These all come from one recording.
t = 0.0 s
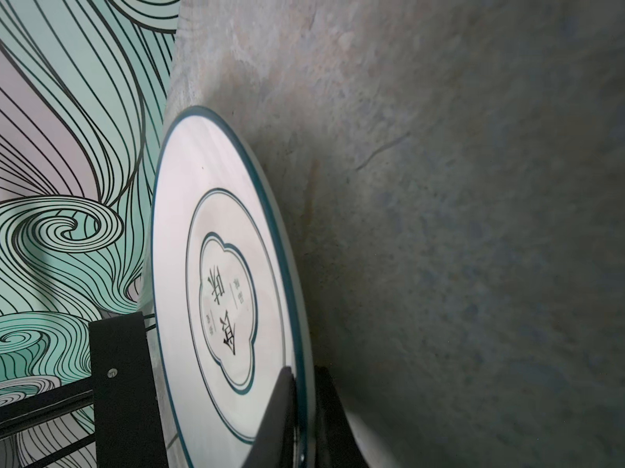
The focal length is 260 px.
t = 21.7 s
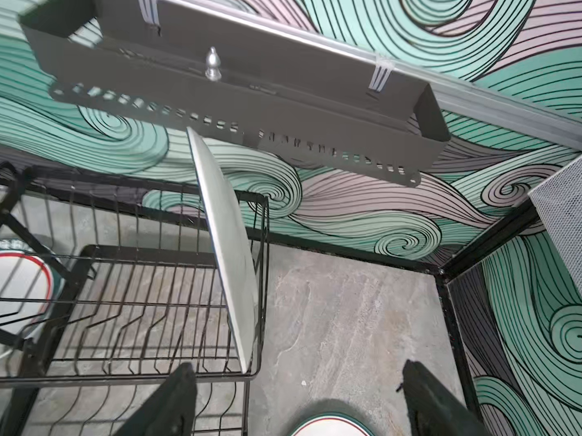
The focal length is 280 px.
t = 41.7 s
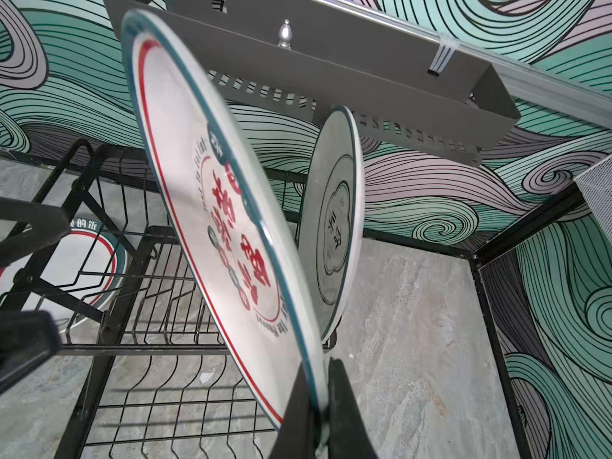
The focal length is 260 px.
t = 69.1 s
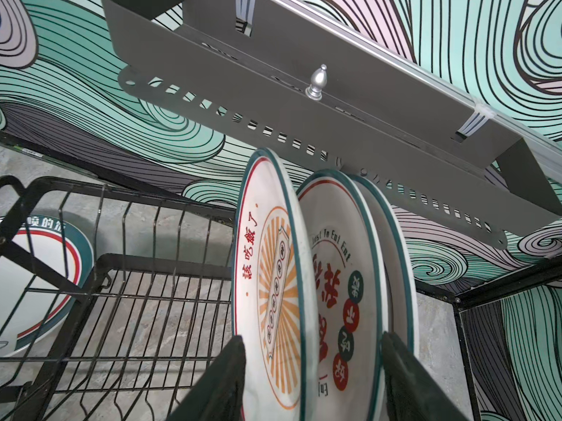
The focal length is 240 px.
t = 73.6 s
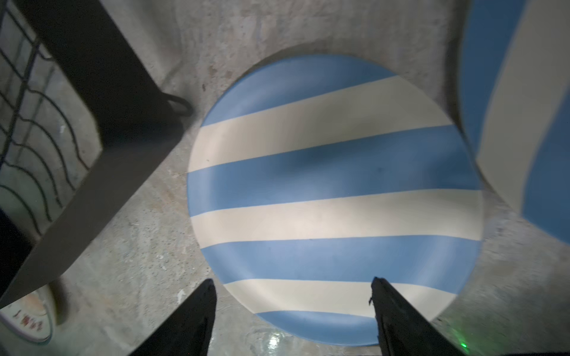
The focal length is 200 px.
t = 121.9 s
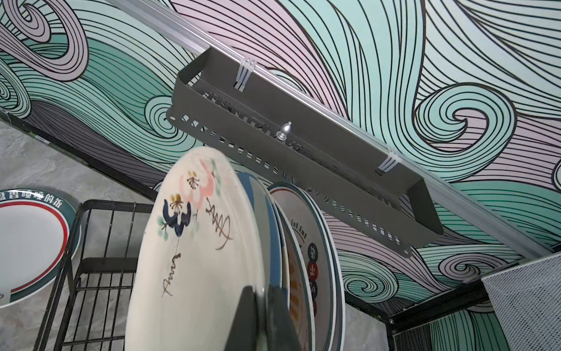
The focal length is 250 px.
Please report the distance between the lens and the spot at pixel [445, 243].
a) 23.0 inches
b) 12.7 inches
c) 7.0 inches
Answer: a) 23.0 inches
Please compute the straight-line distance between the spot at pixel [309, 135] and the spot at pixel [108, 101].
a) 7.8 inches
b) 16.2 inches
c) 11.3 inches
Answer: b) 16.2 inches
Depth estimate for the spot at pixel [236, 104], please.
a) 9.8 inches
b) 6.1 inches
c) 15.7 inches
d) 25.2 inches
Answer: c) 15.7 inches
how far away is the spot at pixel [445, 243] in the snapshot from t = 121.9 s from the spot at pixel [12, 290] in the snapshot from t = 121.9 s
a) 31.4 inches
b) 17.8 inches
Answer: a) 31.4 inches
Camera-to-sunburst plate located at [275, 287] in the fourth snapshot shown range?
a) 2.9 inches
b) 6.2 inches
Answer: b) 6.2 inches
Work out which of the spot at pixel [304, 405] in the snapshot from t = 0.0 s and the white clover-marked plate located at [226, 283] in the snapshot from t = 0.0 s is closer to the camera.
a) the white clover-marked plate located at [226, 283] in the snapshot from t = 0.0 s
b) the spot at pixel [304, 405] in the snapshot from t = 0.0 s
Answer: b) the spot at pixel [304, 405] in the snapshot from t = 0.0 s
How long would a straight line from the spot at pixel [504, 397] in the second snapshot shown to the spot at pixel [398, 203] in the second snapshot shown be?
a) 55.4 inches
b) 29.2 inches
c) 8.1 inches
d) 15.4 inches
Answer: d) 15.4 inches
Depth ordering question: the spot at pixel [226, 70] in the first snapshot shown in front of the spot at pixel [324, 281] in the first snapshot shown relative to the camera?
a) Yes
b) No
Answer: b) No
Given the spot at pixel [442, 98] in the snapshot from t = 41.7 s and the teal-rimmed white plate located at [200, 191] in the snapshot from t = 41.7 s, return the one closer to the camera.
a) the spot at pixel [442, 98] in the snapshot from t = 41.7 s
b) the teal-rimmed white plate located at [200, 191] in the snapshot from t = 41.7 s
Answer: b) the teal-rimmed white plate located at [200, 191] in the snapshot from t = 41.7 s
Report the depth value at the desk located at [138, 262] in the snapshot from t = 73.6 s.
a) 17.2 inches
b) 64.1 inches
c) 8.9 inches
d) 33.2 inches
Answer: c) 8.9 inches
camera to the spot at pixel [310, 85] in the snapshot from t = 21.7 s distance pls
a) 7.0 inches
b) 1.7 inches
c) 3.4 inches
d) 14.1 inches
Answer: d) 14.1 inches
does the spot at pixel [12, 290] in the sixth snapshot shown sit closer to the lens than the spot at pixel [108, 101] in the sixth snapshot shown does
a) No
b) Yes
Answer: b) Yes
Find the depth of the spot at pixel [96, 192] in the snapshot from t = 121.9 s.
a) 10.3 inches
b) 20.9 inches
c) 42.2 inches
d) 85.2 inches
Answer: b) 20.9 inches
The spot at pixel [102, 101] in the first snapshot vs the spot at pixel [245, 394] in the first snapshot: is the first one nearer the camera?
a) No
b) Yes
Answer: a) No
